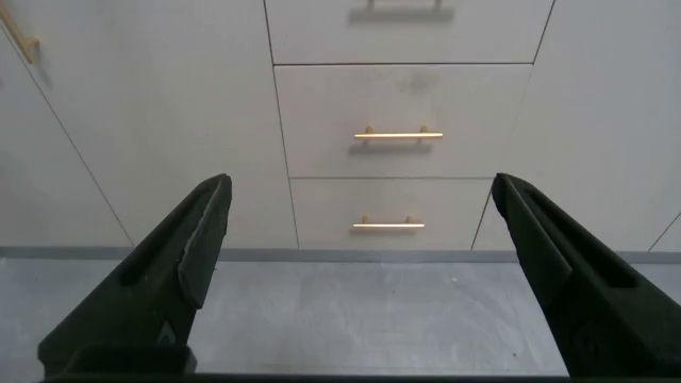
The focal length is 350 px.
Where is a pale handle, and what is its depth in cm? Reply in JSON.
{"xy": [410, 225], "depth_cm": 78.9}
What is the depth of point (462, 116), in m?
0.605
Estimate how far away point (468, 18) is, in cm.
49.8
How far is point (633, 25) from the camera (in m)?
0.504
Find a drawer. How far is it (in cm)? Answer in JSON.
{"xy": [458, 99], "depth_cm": 58.3}
